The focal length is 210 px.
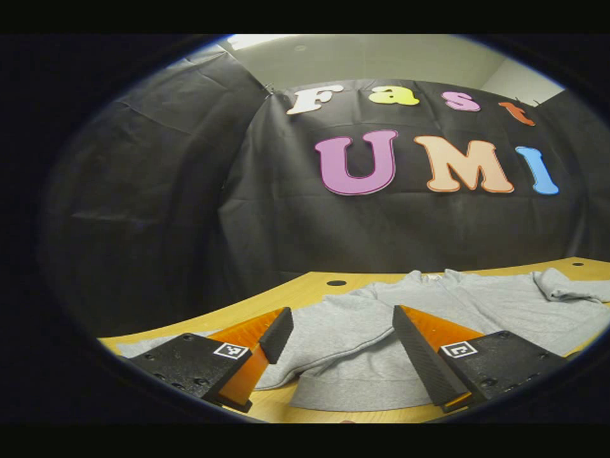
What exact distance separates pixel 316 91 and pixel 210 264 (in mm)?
1010

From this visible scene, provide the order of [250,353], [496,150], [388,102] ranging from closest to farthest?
[250,353] → [496,150] → [388,102]

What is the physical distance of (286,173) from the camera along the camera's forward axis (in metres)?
0.780

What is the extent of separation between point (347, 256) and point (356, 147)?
48.7 centimetres

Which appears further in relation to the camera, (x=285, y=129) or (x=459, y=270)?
(x=285, y=129)

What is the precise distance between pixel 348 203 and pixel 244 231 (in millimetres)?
425

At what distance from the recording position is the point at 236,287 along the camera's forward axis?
0.792 meters

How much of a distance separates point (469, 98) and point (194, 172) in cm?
127.6

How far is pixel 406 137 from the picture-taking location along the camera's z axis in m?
0.657

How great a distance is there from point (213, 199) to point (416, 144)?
84.2cm

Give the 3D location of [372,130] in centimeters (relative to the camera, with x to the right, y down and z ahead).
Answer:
(25.6, -46.5, 71.6)

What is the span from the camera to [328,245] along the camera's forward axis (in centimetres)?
74.3

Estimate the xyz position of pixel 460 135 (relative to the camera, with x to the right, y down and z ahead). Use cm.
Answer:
(59.3, -44.1, 55.3)

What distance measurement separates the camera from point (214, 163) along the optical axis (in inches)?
28.95

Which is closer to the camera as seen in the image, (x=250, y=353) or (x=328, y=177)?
(x=250, y=353)

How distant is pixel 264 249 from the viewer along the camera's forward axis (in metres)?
0.784

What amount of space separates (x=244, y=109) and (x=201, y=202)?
0.533 meters

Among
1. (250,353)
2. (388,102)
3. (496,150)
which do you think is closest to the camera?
(250,353)

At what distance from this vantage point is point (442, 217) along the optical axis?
1.919 ft

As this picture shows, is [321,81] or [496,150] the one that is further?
[321,81]

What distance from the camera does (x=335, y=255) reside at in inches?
28.98

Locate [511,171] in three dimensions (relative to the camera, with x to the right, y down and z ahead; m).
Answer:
(0.779, -0.274, 0.447)

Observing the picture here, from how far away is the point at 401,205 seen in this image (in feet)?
2.148
